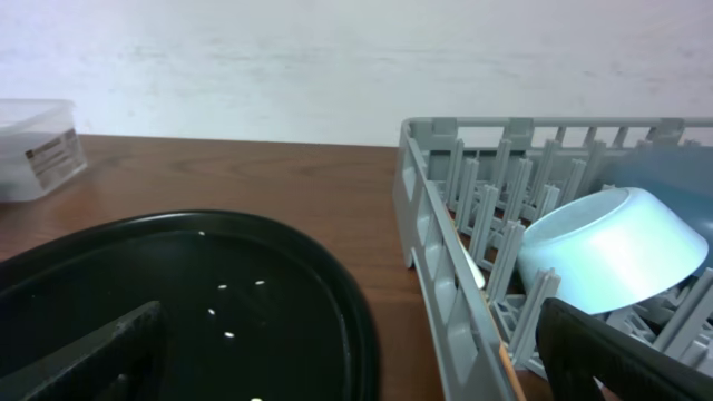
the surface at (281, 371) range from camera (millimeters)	259
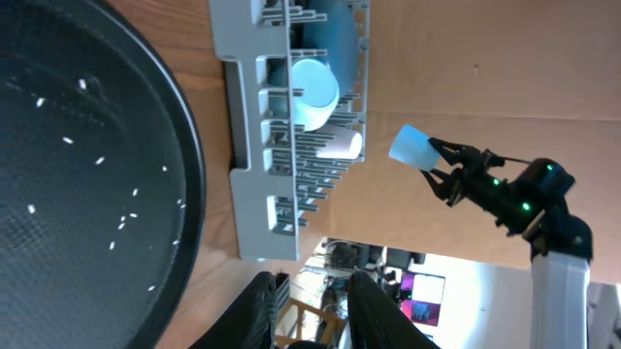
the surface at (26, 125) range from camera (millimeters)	216
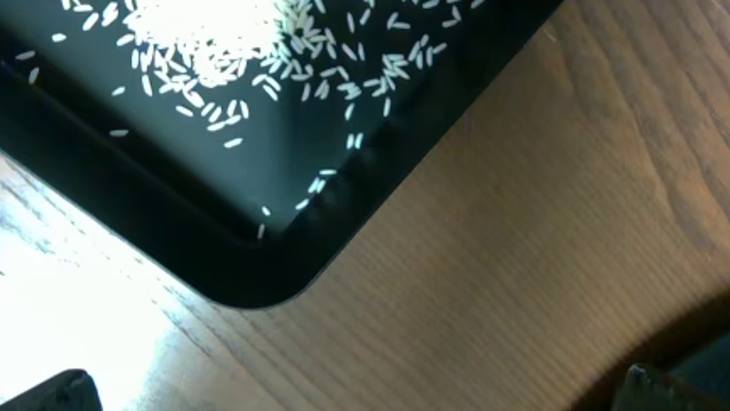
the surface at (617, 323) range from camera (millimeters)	253
